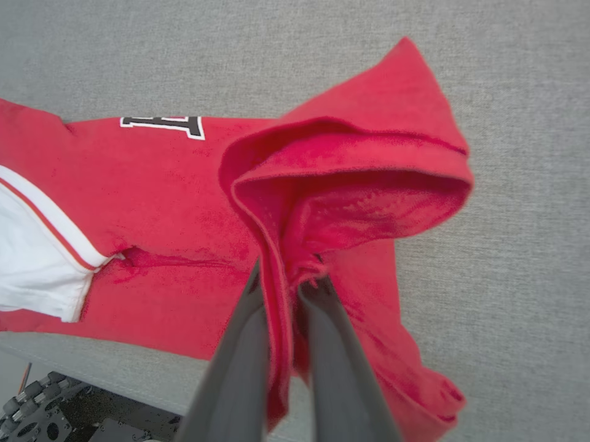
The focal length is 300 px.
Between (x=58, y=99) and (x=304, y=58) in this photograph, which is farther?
(x=58, y=99)

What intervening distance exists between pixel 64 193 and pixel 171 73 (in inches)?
4.50

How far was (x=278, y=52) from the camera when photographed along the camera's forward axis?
198mm

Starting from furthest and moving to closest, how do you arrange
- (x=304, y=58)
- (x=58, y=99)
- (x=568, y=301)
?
(x=58, y=99)
(x=304, y=58)
(x=568, y=301)

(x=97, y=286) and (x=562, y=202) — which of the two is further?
(x=97, y=286)

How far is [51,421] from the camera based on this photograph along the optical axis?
1.291 ft

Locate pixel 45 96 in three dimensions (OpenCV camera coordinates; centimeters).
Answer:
(-21.8, -11.0, 24.5)

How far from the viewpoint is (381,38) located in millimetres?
185

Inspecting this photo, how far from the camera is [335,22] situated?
0.634 feet

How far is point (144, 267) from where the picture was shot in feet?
0.645

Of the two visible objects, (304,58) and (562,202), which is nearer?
(562,202)

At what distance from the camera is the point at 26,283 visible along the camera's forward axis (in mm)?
191

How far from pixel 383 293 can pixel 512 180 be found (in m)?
0.088

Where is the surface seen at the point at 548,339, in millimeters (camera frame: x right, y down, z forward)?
(123, 58, 149)

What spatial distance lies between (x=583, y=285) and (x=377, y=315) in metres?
0.099

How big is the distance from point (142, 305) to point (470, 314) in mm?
193

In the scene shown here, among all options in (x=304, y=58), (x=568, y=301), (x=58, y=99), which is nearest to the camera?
(x=568, y=301)

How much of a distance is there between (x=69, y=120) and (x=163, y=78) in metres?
0.091

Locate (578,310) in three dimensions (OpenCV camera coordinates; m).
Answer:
(0.136, 0.043, 0.147)

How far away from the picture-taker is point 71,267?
7.49 inches

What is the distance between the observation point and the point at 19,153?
20.5 cm

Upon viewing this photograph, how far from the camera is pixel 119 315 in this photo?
0.195 metres

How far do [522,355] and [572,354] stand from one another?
0.073ft
